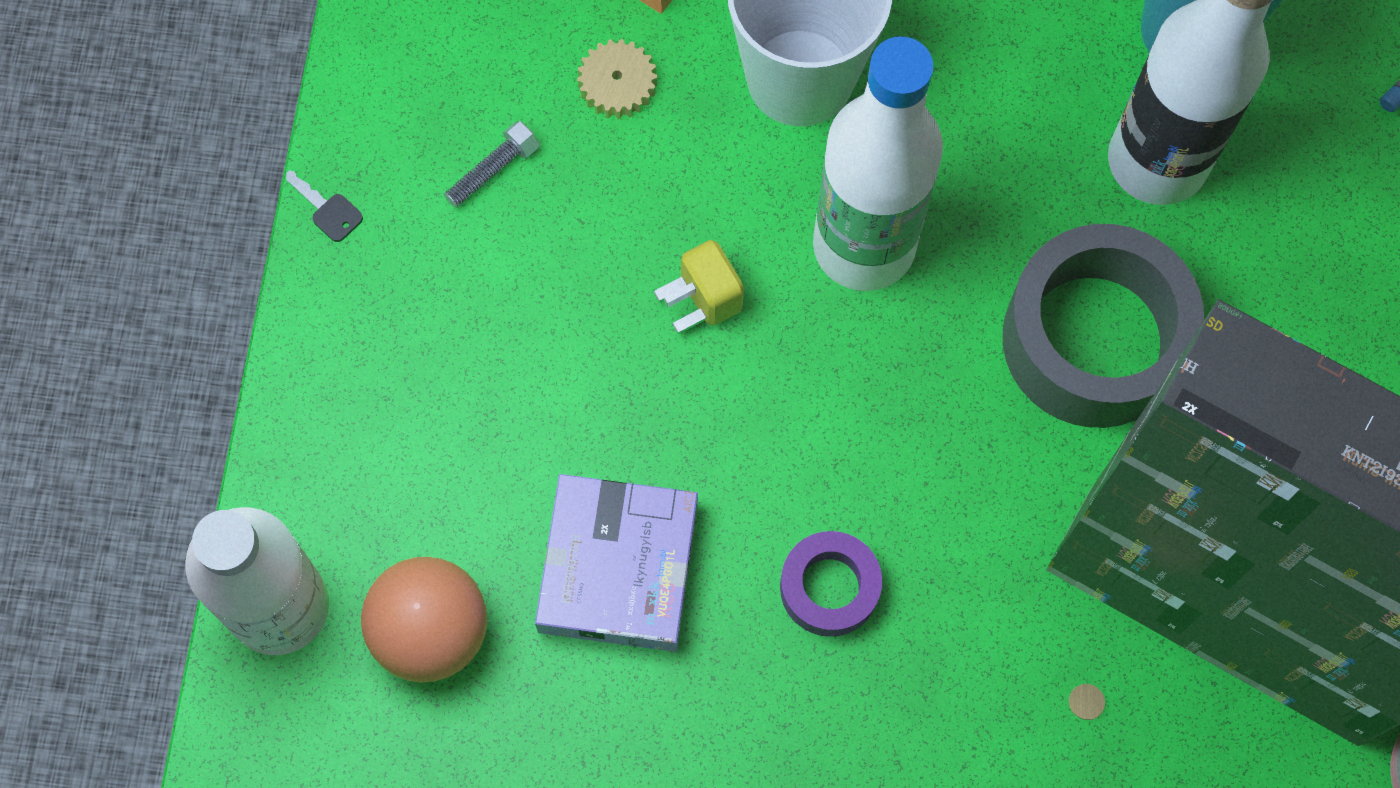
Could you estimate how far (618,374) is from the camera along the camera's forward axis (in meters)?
1.246

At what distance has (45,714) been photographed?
2053 millimetres

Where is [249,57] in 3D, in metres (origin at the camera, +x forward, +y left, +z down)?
(2.259, 0.464, -0.347)

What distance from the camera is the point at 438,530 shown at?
1.218 meters

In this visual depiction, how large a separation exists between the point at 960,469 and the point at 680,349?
0.566ft

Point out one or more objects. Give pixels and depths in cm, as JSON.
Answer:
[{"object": "key", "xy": [329, 210], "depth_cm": 127.2}, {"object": "gear", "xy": [621, 68], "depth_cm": 129.2}]

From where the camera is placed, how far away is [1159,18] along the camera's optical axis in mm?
1259

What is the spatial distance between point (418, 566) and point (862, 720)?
25.3cm

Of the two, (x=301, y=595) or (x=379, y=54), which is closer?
(x=301, y=595)

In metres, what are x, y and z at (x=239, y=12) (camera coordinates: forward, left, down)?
(2.274, 0.477, -0.396)

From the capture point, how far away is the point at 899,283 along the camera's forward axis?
4.146ft

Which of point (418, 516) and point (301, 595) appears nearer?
point (301, 595)

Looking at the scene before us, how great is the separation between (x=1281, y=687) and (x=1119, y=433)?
16.8cm

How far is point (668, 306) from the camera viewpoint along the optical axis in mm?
1231

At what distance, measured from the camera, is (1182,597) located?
3.690 feet

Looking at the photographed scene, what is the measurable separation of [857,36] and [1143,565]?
14.16 inches

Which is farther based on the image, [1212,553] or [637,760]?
[637,760]

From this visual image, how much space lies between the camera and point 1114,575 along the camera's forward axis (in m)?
1.154
